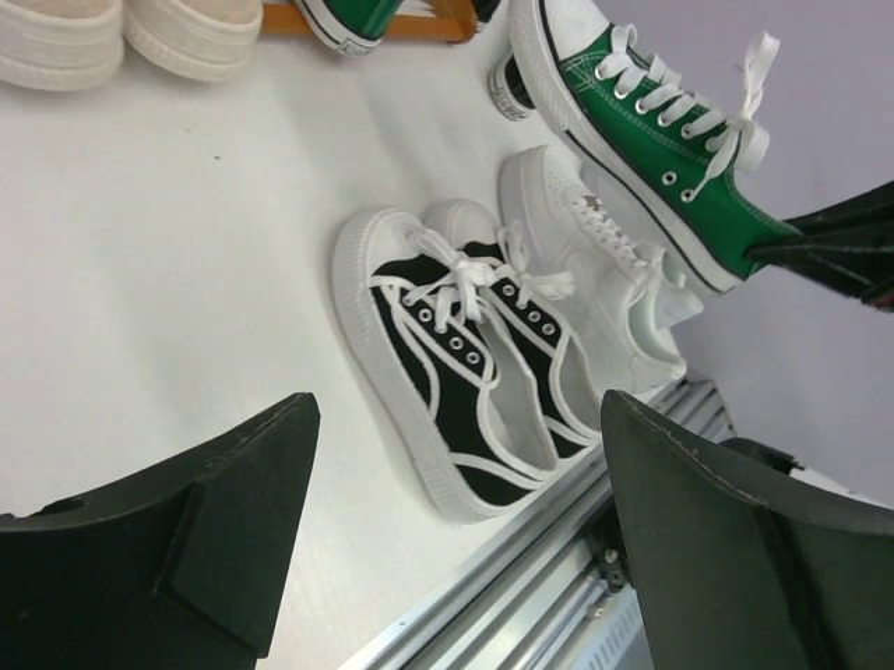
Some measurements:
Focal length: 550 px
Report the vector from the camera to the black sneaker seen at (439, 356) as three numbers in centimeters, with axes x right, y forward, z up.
(-1.0, 37.3, -1.4)
